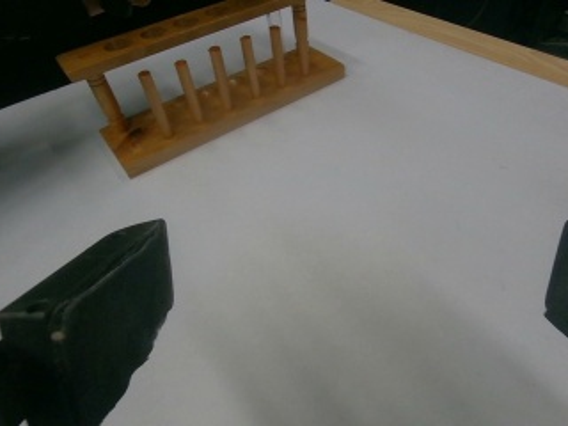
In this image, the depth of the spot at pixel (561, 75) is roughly 40.5 cm.
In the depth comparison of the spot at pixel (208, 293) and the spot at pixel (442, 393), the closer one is the spot at pixel (442, 393).
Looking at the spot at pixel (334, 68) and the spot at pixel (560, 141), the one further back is the spot at pixel (334, 68).
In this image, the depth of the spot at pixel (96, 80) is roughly 31.3 cm.
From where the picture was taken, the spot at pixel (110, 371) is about 7.0 cm away.
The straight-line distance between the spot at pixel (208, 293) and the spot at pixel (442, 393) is 14.7 cm.
